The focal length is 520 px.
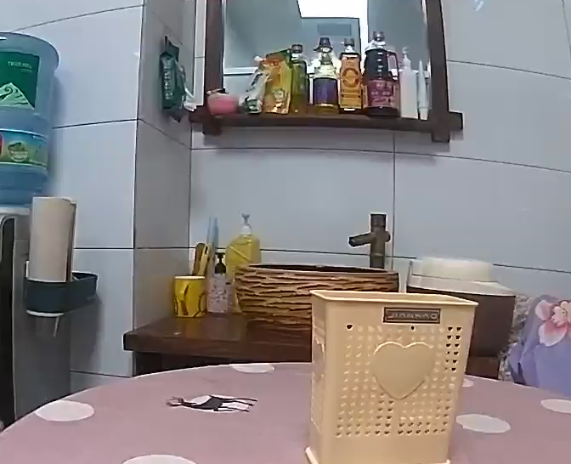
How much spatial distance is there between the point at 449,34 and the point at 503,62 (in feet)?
0.60

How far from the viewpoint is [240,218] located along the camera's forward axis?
155.0cm

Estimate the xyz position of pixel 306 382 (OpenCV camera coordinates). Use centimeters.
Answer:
(3.3, 21.8, 73.9)

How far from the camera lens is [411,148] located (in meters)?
1.50

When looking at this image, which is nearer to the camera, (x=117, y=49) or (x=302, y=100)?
(x=117, y=49)

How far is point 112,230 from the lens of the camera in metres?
1.17

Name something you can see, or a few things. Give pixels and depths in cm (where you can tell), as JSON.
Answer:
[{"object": "basket sink", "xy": [308, 287]}, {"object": "cream perforated utensil holder", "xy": [388, 384], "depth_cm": 43.0}]

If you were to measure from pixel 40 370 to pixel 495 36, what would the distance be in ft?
5.22

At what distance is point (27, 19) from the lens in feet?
3.98

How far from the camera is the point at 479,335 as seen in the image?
3.235ft

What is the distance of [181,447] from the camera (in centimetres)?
47.1

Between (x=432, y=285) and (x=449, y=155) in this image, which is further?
(x=449, y=155)

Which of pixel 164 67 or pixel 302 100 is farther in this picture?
pixel 302 100

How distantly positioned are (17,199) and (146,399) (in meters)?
0.66

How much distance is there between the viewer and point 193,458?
1.453ft

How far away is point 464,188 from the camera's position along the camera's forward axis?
1.48 m

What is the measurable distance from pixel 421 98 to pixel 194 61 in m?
0.69

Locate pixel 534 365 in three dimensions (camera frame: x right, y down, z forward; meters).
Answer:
(0.516, 0.246, 0.956)
